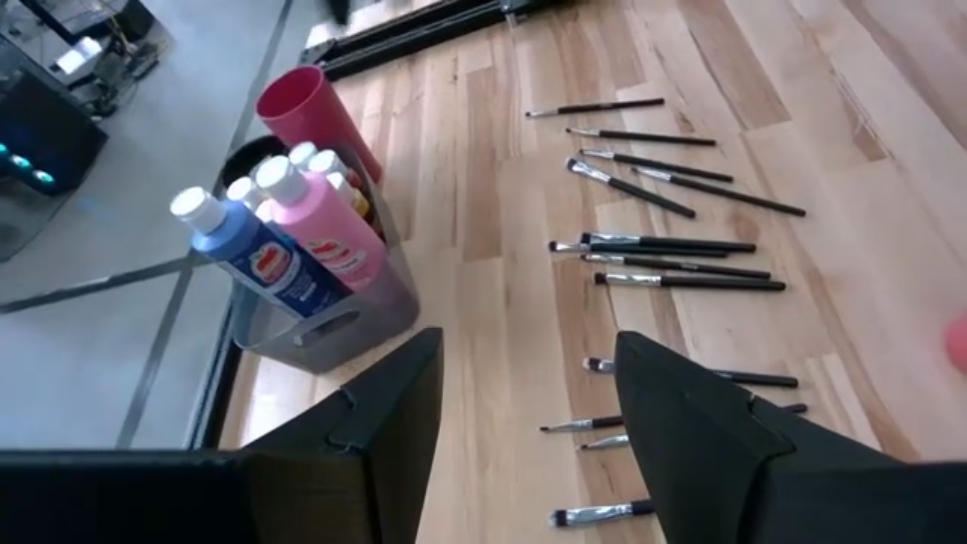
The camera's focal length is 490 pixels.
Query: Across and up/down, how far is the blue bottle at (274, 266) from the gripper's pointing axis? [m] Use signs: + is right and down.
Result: (-0.167, 0.060)
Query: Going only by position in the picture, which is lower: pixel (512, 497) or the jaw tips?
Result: Pixel (512, 497)
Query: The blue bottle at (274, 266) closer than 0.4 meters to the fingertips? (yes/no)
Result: Yes
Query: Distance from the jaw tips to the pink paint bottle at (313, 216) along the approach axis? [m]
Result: 0.244
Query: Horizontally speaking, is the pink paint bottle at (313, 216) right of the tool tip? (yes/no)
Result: No
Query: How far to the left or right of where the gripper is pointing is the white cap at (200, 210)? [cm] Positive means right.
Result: -21.3
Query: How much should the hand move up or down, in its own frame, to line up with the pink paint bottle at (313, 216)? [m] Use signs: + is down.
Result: 0.023
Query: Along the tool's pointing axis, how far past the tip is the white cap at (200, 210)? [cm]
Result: 24.1
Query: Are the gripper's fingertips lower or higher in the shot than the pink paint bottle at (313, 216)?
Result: Lower
